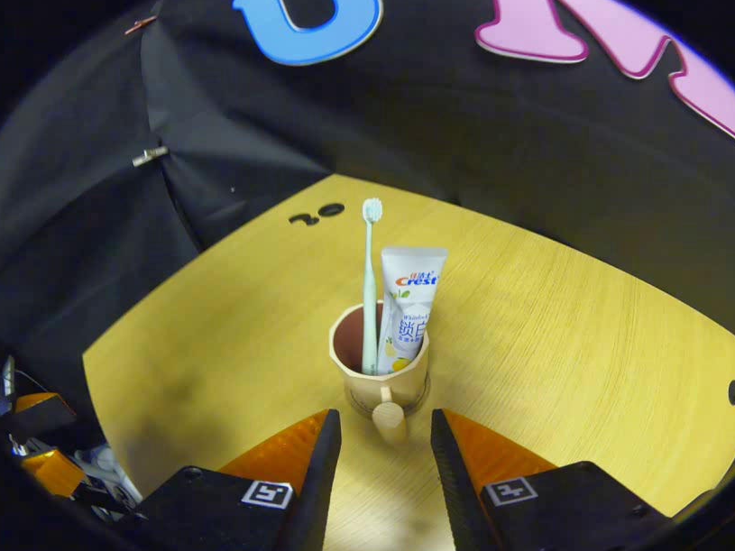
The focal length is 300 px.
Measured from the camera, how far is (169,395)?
28.5cm

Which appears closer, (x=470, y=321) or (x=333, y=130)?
(x=470, y=321)

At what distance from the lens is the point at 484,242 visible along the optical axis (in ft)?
1.391

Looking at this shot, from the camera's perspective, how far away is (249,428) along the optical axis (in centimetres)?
24.6

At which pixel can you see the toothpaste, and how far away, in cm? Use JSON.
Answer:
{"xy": [409, 309], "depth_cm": 17.6}

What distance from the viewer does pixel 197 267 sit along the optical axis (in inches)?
19.87

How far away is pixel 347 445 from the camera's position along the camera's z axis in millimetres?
224

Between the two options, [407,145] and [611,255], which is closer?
[611,255]

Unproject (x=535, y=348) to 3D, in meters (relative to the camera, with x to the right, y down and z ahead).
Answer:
(0.184, 0.090, 0.271)

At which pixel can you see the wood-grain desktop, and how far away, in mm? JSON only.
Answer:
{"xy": [578, 349], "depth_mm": 255}

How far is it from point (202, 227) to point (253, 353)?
2.329ft

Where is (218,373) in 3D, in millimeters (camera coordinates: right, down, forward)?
(-186, 136, 307)

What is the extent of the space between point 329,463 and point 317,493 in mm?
27

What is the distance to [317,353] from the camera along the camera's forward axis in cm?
31.5

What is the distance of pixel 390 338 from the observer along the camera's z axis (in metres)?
0.193

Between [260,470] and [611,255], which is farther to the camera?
[611,255]

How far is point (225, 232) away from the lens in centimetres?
86.9

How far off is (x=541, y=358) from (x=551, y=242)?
245mm

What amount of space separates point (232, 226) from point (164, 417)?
740mm
